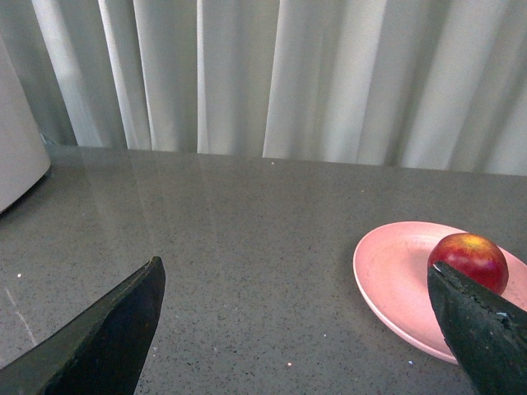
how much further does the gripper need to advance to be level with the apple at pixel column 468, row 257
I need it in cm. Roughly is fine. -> about 20 cm
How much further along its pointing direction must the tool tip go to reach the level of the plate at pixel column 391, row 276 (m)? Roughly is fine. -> about 0.24 m
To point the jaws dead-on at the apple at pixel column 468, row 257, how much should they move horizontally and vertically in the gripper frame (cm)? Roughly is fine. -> 22 cm right; 16 cm down
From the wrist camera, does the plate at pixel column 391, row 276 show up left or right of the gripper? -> right
